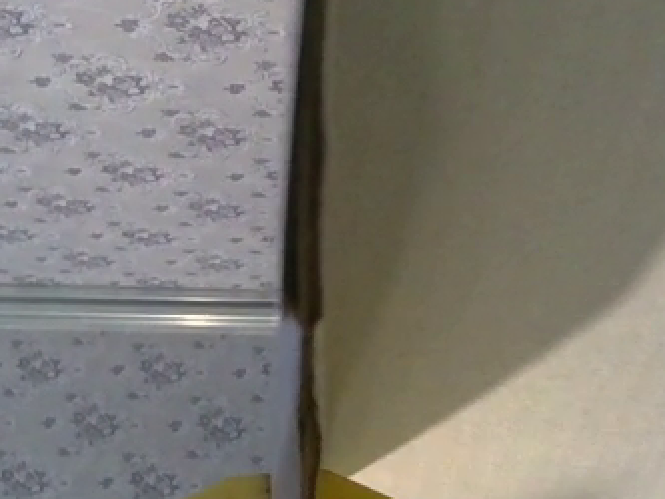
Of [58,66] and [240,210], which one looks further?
[240,210]

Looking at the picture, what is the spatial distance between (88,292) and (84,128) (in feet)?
1.014

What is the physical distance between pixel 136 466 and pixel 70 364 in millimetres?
132

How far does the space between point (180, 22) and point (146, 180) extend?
19.4cm

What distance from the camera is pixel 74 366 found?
0.819 m

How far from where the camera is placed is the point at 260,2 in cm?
44.7

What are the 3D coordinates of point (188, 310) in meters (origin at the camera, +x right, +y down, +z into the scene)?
(-0.156, 0.066, 0.839)

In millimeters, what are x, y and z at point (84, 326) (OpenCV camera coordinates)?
(-271, 84, 837)

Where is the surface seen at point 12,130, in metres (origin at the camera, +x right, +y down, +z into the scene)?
(-0.236, -0.088, 0.557)

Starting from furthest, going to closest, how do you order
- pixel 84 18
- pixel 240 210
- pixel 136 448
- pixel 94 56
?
pixel 136 448 > pixel 240 210 > pixel 94 56 > pixel 84 18

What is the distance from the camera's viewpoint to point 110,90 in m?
0.518

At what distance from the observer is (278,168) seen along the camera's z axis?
2.014ft

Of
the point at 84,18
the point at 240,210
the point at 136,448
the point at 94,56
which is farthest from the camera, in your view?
the point at 136,448

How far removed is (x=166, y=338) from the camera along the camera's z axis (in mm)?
842

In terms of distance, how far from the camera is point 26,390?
0.803m

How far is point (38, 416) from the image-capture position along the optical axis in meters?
0.794

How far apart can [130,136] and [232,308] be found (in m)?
0.317

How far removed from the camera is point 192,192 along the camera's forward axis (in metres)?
0.648

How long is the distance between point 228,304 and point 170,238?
0.144m

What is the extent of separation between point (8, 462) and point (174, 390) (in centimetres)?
18.0

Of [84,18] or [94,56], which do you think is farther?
[94,56]

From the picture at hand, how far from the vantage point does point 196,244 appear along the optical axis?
737 mm

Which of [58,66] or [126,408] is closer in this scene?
[58,66]
